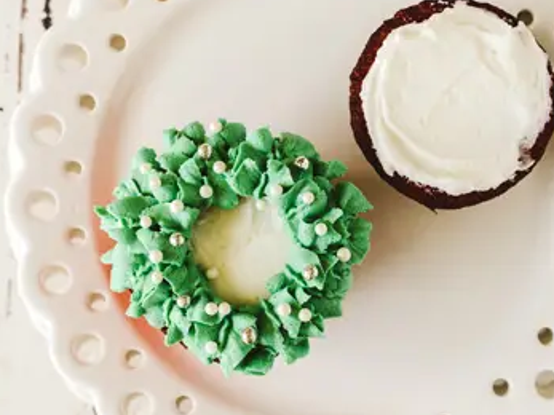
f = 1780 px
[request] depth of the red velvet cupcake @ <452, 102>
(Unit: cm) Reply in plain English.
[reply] It's roughly 56 cm from the lens.
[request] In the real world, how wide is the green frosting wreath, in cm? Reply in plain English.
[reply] 8 cm or so.
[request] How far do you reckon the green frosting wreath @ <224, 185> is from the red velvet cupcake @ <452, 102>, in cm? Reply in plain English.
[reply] Just about 8 cm.
